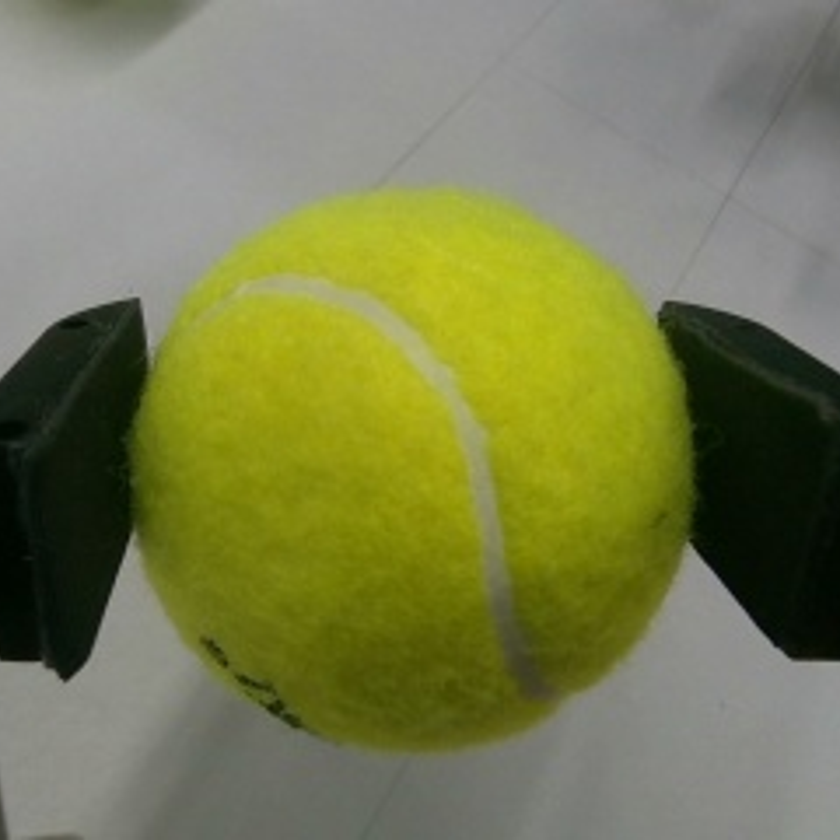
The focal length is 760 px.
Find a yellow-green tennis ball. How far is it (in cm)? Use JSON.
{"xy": [414, 495], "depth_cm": 7.6}
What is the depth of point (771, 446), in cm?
8.7
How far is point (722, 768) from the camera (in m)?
0.168
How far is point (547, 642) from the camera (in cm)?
8.1
